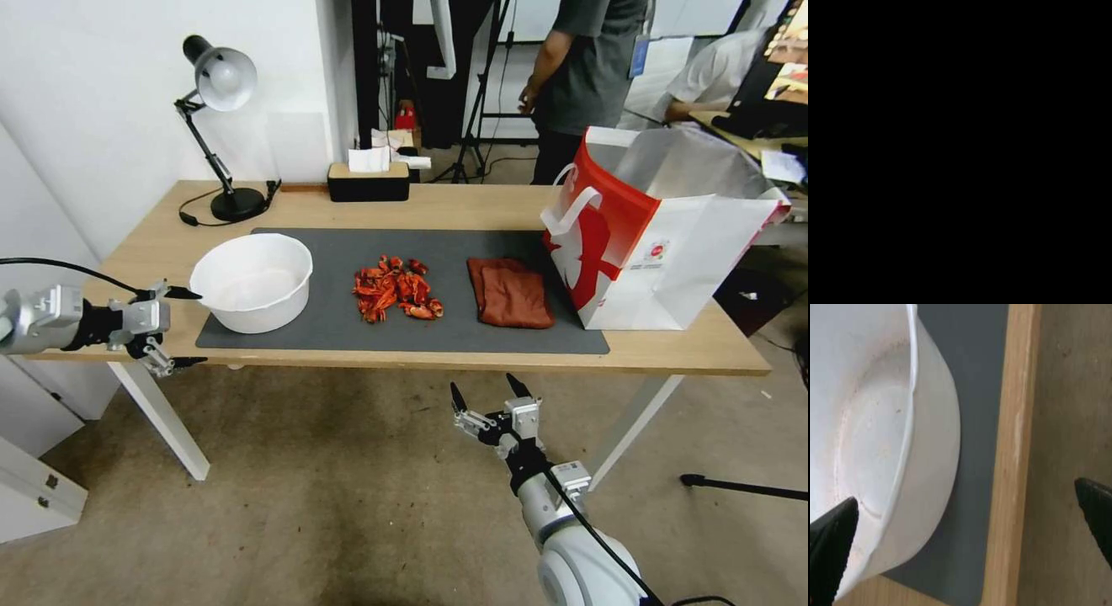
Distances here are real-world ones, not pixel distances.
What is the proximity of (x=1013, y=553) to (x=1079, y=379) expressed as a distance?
0.87m

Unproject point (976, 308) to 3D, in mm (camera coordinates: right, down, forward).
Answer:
(15, -105, 257)

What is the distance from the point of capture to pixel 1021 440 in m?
0.21

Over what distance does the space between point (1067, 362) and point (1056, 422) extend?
17.0 centimetres

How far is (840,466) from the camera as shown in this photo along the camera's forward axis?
0.30 metres

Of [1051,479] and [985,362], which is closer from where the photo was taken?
[985,362]

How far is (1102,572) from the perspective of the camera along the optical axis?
810 mm

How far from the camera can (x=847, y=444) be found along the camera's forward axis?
0.29 metres

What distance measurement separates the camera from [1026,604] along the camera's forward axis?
2.851 ft

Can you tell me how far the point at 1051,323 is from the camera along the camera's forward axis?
3.348 feet

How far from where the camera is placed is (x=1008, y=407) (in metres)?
0.22

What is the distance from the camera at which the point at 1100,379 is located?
0.93 metres

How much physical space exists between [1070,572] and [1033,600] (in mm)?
136

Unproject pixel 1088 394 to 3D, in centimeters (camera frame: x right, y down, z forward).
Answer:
(43.2, -15.4, 93.0)

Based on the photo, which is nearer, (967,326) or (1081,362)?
(967,326)

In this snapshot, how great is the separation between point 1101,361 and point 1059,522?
43.8 cm

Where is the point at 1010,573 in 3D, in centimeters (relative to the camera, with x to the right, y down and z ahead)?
(3.9, 7.0, 20.6)

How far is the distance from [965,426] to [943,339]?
77 mm

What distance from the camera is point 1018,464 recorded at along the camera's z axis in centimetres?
21.0

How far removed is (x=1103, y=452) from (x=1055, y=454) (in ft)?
0.47

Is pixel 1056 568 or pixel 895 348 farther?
pixel 1056 568
